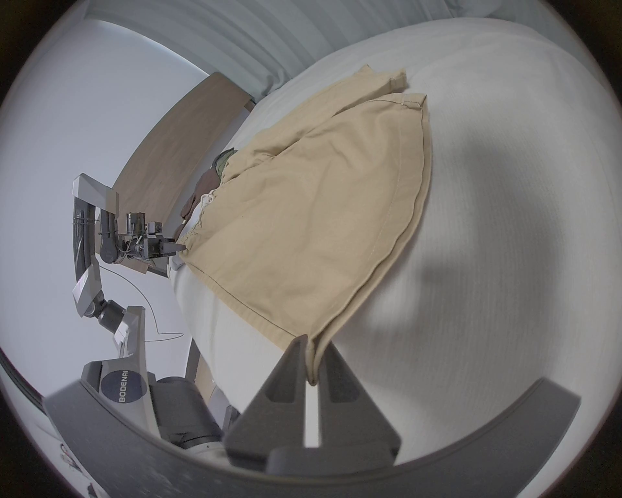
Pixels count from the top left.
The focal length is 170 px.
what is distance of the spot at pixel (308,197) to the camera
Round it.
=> 16 cm
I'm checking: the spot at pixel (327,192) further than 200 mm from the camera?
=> No
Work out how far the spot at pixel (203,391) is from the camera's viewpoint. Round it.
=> 87 cm
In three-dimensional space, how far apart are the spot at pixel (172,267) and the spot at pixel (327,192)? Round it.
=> 66 cm
